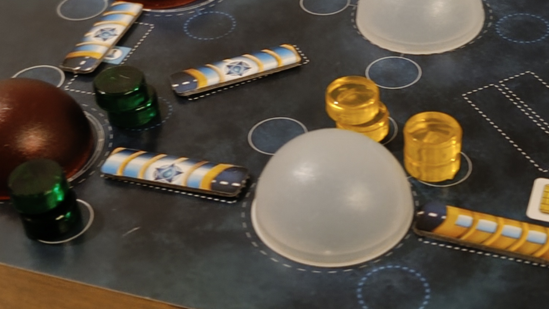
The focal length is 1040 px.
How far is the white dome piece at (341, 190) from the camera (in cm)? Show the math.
Edges: (251, 203), (413, 203)
Physical size ~ 3.2 cm
Apparent size = 413 - 251 = 162 px
Depth = focal length * physical size / apparent size = 1040 * 3.2 / 162 = 20.5 cm
